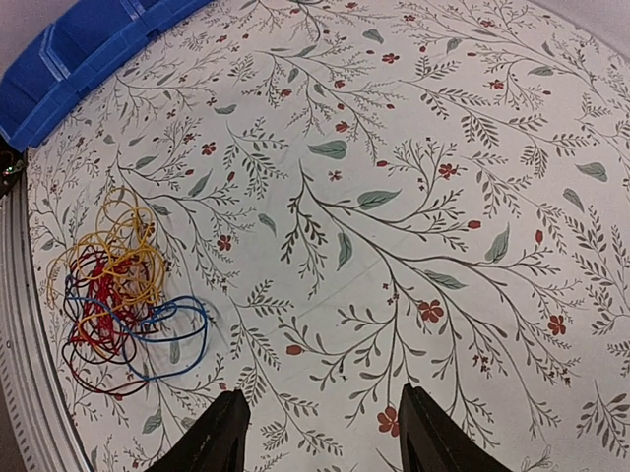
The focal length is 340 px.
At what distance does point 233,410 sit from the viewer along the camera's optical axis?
87 mm

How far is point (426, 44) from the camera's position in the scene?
295 millimetres

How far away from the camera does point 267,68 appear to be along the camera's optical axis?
334 mm

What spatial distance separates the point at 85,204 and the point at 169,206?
143 millimetres

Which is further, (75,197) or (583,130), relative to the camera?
(75,197)

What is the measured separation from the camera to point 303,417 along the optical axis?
7.76 inches

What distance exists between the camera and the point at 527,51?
265mm

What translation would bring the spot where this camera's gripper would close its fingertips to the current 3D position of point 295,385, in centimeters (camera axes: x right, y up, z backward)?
(-1.5, -4.8, -11.3)

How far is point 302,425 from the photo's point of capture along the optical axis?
19.5 centimetres

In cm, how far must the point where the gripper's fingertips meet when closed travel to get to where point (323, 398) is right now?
11.9

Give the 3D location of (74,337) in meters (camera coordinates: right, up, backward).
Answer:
(-0.240, -0.103, -0.263)

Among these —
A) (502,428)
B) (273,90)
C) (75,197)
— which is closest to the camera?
(502,428)

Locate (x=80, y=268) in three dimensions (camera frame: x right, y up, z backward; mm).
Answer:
(-249, -37, -293)

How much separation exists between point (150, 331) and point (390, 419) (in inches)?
7.69

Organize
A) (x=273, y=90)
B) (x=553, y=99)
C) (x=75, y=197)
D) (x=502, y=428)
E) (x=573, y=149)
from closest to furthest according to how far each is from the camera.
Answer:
(x=502, y=428), (x=573, y=149), (x=553, y=99), (x=273, y=90), (x=75, y=197)

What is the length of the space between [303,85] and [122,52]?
0.346 m

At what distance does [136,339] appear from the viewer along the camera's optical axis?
248 millimetres

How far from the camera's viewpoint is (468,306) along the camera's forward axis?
7.85 inches

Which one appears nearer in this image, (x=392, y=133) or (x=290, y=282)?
(x=290, y=282)

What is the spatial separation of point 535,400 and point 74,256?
1.441ft

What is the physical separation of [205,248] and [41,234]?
281mm

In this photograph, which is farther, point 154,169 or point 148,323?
point 154,169

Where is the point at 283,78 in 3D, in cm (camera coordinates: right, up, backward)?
(-3.3, 16.0, -32.0)

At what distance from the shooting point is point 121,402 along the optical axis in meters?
0.229

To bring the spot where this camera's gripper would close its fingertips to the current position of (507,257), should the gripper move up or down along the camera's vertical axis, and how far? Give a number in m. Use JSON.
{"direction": "up", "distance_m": 0.036}

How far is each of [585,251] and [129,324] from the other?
36.8 centimetres

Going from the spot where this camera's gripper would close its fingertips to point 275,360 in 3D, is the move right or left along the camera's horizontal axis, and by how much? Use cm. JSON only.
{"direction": "left", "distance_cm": 2.9}
